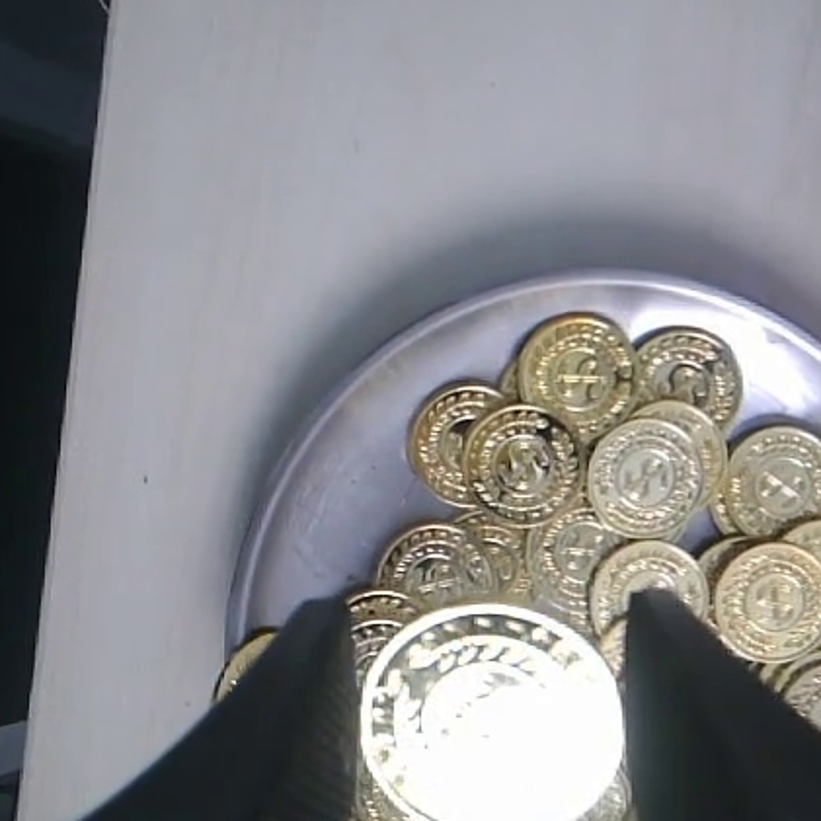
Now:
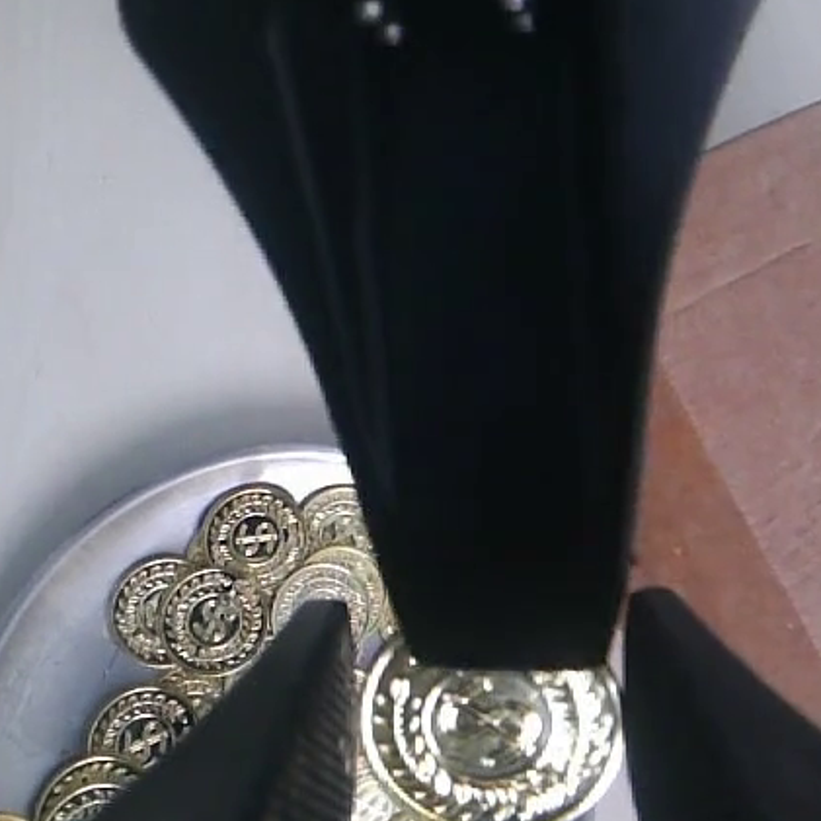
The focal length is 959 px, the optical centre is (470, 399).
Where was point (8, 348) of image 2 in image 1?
[327, 118]
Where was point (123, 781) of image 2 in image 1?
[410, 622]
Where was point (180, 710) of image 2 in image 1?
[475, 557]
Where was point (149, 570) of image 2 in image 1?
[457, 396]
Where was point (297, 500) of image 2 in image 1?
[632, 339]
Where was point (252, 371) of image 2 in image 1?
[595, 174]
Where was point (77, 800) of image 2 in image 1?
[362, 632]
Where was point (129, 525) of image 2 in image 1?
[441, 343]
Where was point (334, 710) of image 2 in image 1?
on the gripper
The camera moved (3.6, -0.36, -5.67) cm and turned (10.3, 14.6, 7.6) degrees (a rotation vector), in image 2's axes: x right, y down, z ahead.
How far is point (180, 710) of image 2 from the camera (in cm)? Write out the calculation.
Same point in image 1: (475, 557)
Lens distortion: small
With the camera's turn undone = (475, 557) rotated by (-10.3, -14.6, -7.6) degrees = (255, 764)
Disparity in x = 255 − 180 = 75 px
Pixels from centre = 255 − 470 = -215 px
Depth = (focal length × move right − pixels from centre × move ahead) / disparity = (959 × 3.6 − (-215) × (-5.67)) / 75 = (3452.4 − 1219.05) / 75 = 2233.35 / 75 = 29.8 cm
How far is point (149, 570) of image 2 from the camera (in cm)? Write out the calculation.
Same point in image 1: (457, 396)
Lens distortion: small
With the camera's turn undone = (457, 396) rotated by (-10.3, -14.6, -7.6) degrees = (216, 593)
Disparity in x = 216 − 149 = 67 px
Pixels from centre = 216 − 470 = -254 px
Depth = (focal length × move right − pixels from centre × move ahead) / disparity = (959 × 3.6 − (-254) × (-5.67)) / 67 = (3452.4 − 1440.18) / 67 = 2012.22 / 67 = 30.0 cm
